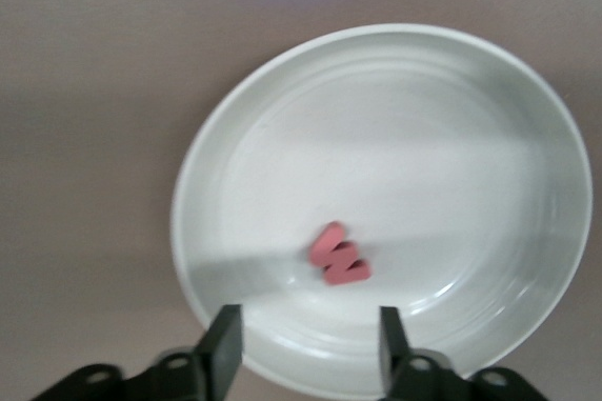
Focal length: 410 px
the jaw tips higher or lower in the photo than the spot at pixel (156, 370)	Higher
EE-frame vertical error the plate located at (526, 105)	0.09m up
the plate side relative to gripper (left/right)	Right
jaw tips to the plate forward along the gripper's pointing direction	0.03m
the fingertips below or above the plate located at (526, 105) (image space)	Below
